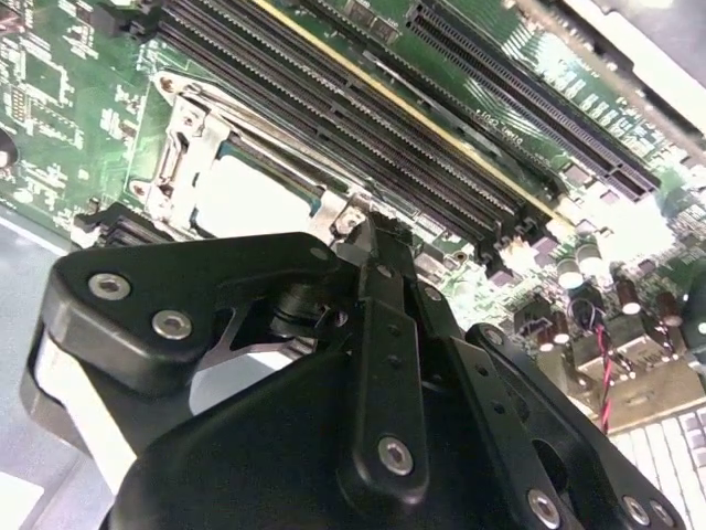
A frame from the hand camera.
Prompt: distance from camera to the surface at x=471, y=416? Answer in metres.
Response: Roughly 0.079 m

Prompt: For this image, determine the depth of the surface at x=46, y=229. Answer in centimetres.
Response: Roughly 22.4 cm

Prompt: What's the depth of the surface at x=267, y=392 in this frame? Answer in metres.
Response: Roughly 0.071 m

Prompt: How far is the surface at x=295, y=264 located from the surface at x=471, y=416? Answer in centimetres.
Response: Roughly 5.0 cm

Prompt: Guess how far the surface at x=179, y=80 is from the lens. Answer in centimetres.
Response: Roughly 15.1 cm

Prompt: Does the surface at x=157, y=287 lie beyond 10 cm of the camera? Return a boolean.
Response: False

